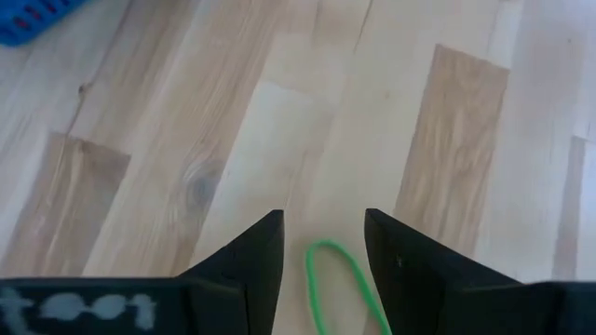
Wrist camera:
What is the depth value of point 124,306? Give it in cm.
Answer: Approx. 3.5 cm
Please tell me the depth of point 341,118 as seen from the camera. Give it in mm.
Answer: Approx. 159 mm
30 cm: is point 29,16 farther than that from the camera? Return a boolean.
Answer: False
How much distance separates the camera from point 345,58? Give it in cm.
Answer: Approx. 16.5 cm
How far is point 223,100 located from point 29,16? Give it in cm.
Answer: Approx. 9.4 cm
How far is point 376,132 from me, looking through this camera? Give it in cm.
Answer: Approx. 16.0 cm
